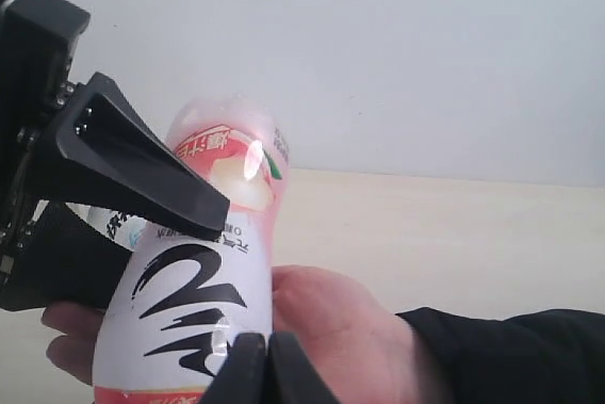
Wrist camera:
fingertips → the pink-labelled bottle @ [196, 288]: 5 centimetres.
